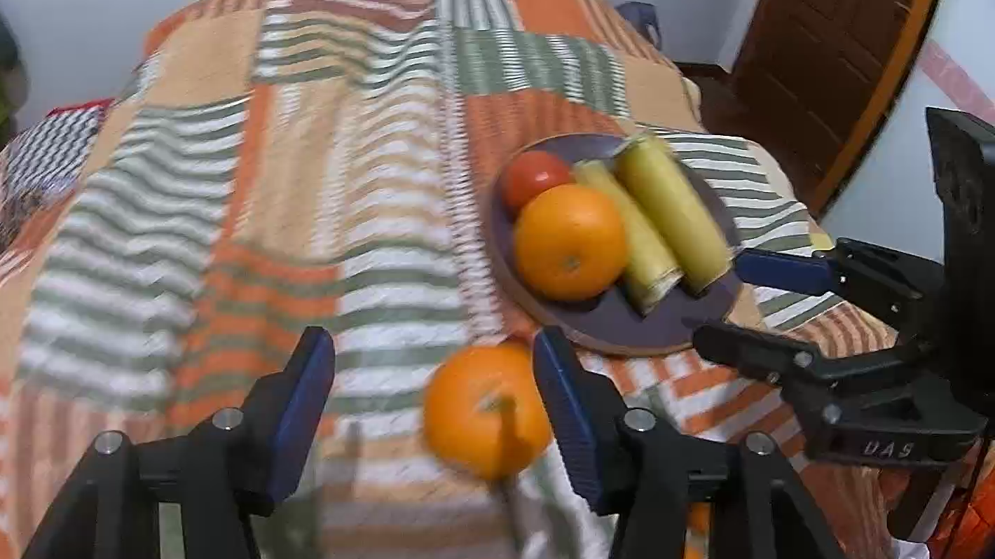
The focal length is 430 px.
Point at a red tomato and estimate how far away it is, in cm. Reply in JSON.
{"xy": [537, 170], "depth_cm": 26.9}
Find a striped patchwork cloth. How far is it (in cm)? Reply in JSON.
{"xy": [303, 145], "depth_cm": 32.2}
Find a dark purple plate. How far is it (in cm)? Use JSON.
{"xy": [607, 325], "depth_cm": 23.7}
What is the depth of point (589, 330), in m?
0.230
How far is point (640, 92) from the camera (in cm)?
45.2
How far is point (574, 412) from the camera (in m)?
0.083
